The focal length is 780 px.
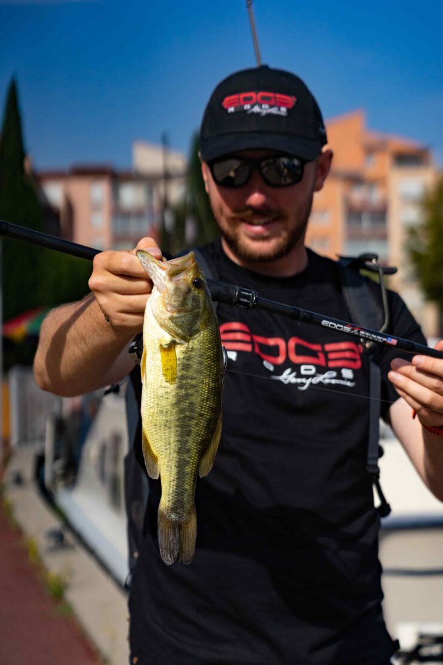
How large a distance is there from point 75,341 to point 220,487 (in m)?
0.67

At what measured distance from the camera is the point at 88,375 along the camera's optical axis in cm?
245

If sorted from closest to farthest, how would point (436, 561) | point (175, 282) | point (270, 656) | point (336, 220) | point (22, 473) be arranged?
point (175, 282)
point (270, 656)
point (436, 561)
point (22, 473)
point (336, 220)

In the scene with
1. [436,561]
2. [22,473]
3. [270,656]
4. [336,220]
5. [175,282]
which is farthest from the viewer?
[336,220]

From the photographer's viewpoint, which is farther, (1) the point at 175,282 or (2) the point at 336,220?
(2) the point at 336,220

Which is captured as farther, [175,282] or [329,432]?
[329,432]

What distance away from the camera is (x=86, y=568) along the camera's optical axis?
7.36 m

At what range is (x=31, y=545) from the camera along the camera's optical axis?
8308 millimetres

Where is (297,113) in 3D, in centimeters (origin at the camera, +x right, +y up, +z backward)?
(29, 84, -299)

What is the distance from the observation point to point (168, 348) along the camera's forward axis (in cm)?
191

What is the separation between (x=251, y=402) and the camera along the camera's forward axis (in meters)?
2.64

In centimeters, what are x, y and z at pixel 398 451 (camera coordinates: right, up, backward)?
(120, -81, -529)

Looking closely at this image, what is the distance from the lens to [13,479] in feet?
37.3

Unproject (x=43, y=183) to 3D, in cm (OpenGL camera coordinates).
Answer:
(-1582, 1326, -6942)

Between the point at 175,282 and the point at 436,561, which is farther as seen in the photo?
the point at 436,561

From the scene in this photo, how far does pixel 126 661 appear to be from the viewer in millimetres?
5434

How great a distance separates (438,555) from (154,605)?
2594 millimetres

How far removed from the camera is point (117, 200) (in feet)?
244

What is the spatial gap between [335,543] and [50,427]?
8982 millimetres

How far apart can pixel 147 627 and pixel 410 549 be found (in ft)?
8.32

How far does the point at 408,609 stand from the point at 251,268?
2483 millimetres

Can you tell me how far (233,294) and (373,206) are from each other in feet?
239

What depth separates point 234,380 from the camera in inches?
106
